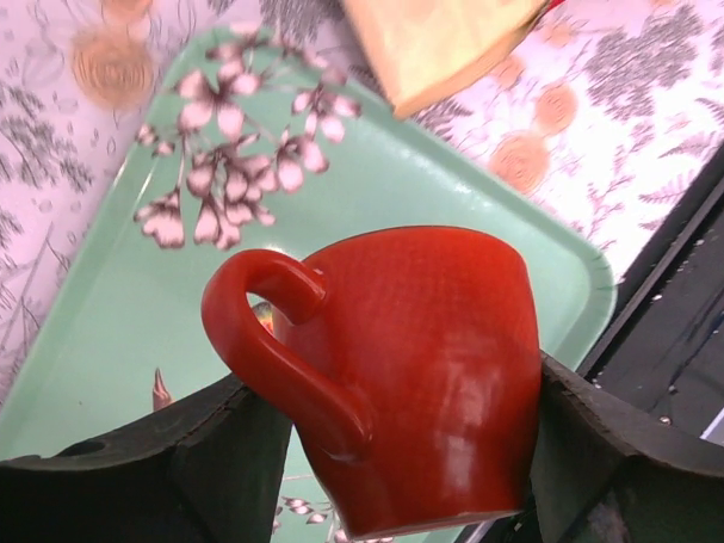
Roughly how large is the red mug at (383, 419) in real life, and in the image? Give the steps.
Physical span ≈ 5.7 cm
Edges: (356, 236), (401, 533)
Apparent span = √((401 − 356)² + (533 − 236)²) = 300 px
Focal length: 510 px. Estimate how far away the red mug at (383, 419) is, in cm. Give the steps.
Distance = focal length × physical span / apparent span = 510 × 5.7 / 300 = 9.7 cm
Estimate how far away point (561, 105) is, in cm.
32.1
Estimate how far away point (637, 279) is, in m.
0.371
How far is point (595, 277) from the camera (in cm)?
34.9
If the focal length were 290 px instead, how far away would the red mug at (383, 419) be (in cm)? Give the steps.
Distance = focal length × physical span / apparent span = 290 × 5.7 / 300 = 5.5 cm
